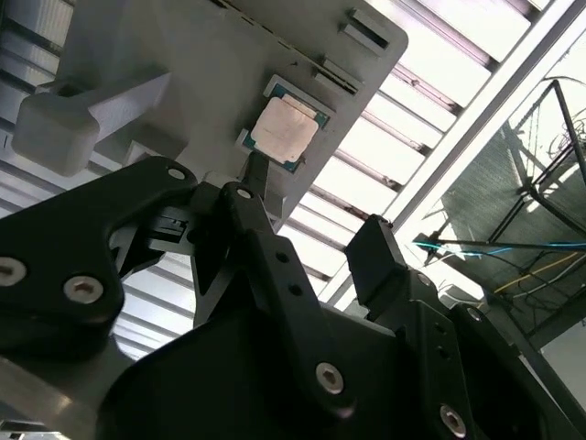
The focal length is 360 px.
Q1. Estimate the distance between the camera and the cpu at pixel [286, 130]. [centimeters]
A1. I'd estimate 28.1 cm.

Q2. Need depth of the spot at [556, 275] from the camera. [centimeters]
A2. I'd say 138.7 cm.

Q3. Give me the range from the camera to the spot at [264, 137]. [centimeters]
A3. It's about 28.5 cm away.

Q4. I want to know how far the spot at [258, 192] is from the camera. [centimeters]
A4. Maybe 12.6 cm.

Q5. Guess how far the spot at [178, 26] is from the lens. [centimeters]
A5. About 26.0 cm from the camera.

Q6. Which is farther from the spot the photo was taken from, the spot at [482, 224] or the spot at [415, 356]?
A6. The spot at [482, 224] is the farther one.

